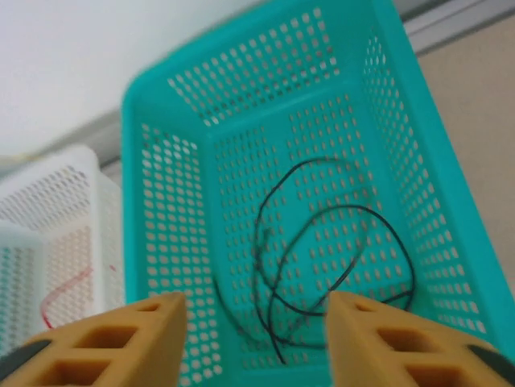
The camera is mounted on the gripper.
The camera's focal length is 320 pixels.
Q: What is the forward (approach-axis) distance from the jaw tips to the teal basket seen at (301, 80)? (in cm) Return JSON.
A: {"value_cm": 28.9}
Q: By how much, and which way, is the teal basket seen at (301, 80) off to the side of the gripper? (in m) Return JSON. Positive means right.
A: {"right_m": 0.045}
